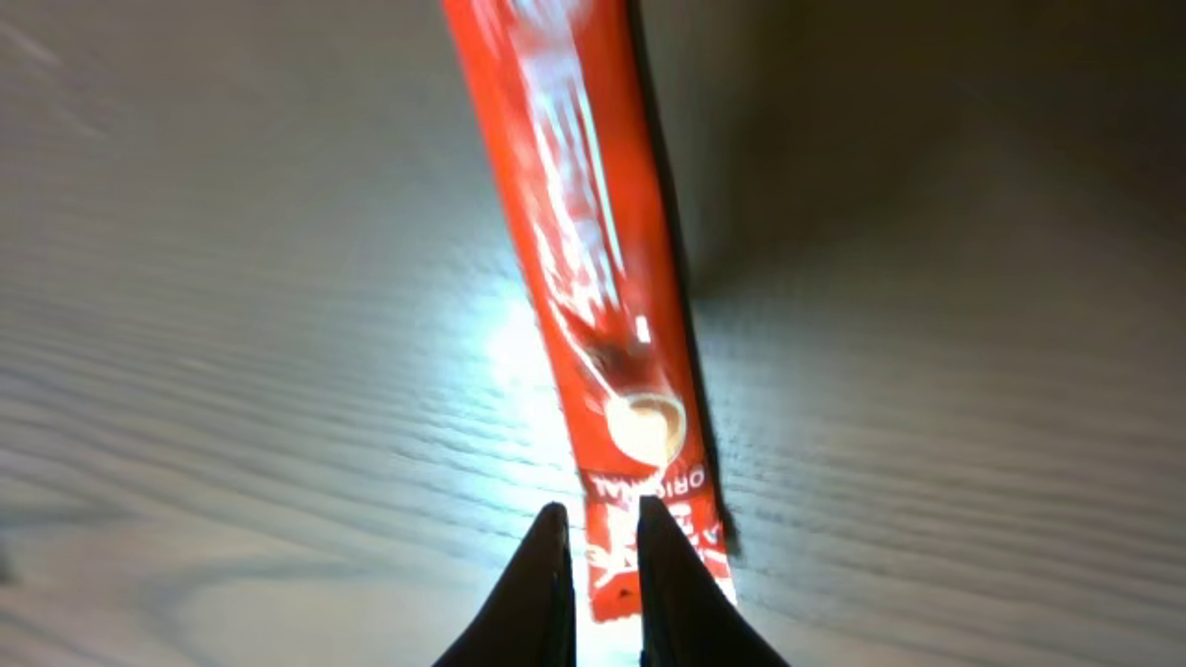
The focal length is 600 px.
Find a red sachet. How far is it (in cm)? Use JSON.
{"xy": [545, 49], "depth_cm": 10.1}
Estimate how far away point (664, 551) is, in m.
0.074
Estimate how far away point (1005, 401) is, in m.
0.116
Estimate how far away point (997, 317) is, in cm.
11.1
